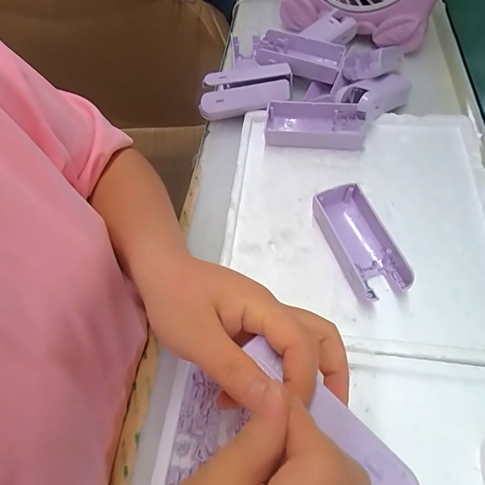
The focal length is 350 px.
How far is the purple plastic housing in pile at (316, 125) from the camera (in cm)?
39.5
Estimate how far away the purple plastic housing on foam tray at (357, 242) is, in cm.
31.5
